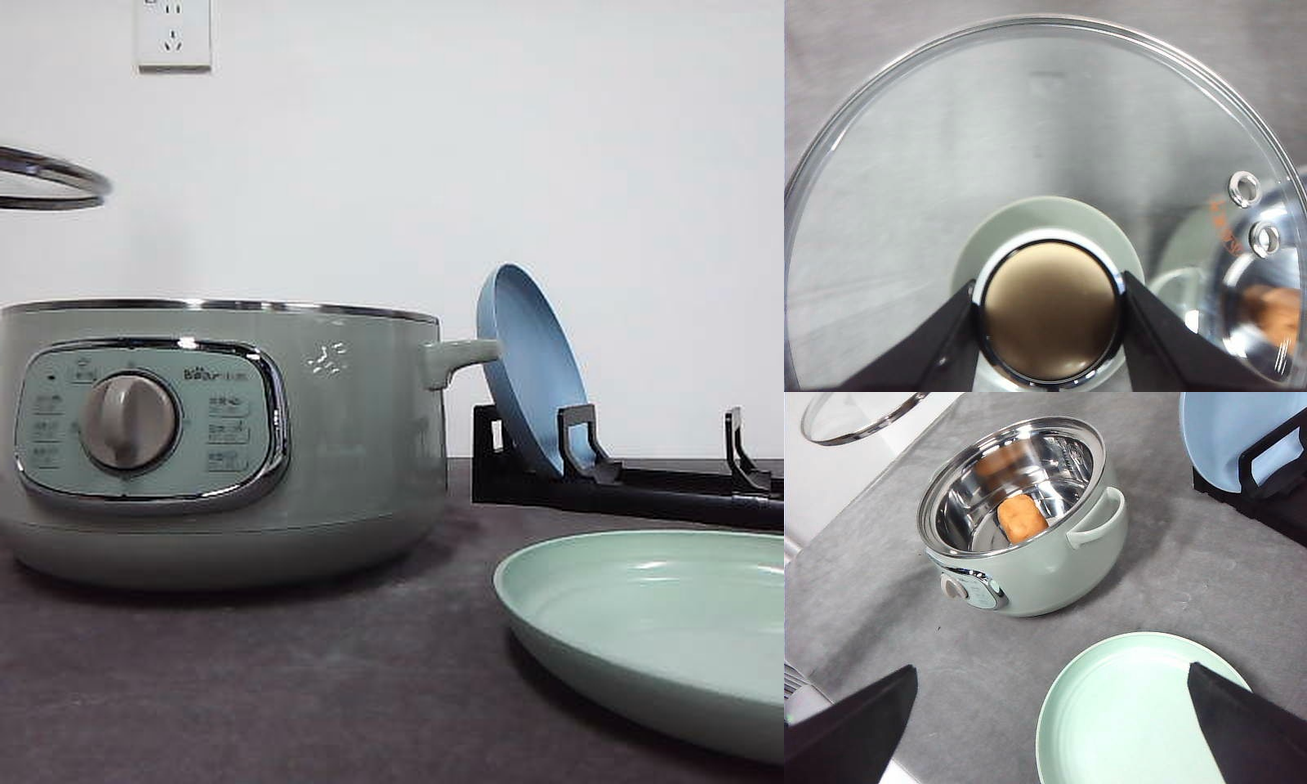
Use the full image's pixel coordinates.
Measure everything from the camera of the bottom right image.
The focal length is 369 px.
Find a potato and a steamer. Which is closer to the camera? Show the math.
Potato: at (1022, 516), depth ≈ 44.4 cm
Steamer: at (1030, 566), depth ≈ 37.7 cm
Compare the depths: 37.7 < 44.4
Closer to the camera: steamer
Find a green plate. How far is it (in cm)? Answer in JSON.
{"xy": [1136, 711], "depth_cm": 35.8}
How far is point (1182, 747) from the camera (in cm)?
32.7
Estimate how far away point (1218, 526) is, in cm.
45.8
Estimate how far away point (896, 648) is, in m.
0.52
